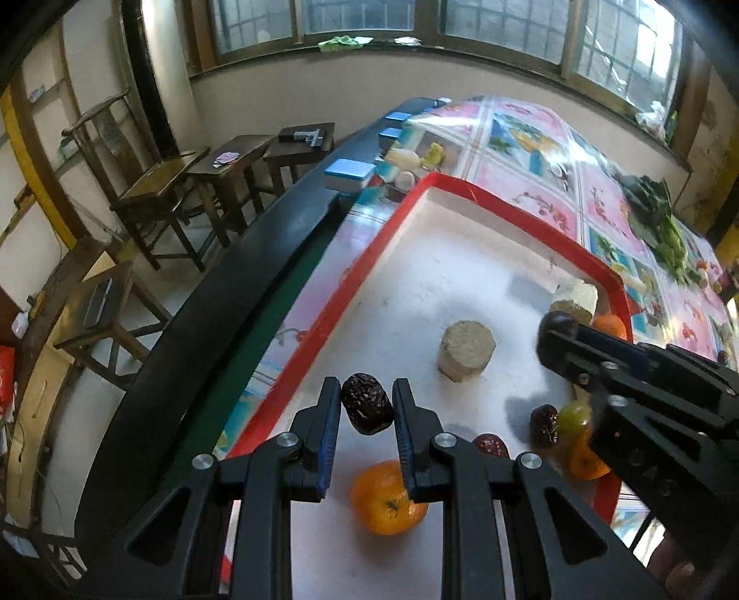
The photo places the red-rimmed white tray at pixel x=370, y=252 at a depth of 155 millimeters.
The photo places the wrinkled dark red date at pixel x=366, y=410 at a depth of 104 millimeters.
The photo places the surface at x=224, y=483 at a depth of 61 millimeters.
